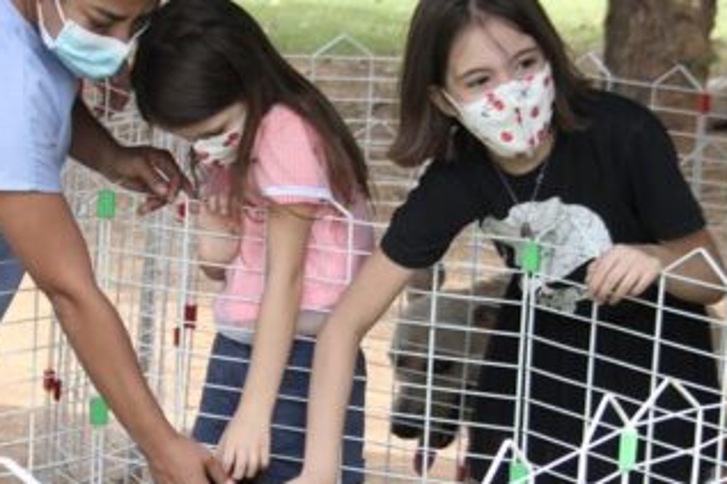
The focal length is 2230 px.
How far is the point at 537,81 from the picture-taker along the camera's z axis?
3345mm

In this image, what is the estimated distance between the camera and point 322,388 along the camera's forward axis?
338cm

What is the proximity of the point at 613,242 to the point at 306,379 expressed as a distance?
58cm

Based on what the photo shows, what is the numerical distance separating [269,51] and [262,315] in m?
0.43

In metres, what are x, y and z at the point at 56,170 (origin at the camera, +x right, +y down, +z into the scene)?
(-0.44, -0.10, 3.22)

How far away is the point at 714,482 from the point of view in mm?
3119

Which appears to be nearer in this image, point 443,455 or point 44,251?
point 44,251

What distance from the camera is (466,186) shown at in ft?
11.4

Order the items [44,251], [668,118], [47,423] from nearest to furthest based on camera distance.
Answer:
1. [44,251]
2. [47,423]
3. [668,118]

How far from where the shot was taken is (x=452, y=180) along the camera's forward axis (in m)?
3.47

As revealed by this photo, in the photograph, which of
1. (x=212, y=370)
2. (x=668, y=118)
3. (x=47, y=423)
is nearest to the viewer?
(x=212, y=370)

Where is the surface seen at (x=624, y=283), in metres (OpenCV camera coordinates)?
(0.38, 0.06, 3.23)

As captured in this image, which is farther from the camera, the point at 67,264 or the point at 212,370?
the point at 212,370

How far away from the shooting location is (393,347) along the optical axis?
408cm

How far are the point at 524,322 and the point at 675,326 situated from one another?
24 cm

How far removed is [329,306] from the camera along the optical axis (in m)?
3.61

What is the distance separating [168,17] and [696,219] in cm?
87

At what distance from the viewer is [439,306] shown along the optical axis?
13.5 feet

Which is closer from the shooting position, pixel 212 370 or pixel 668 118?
pixel 212 370

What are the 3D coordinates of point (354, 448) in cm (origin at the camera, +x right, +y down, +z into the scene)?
(-2, 34, 373)

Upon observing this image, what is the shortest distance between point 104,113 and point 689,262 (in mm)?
1411

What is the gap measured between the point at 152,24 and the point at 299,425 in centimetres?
70

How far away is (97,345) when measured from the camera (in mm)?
3146
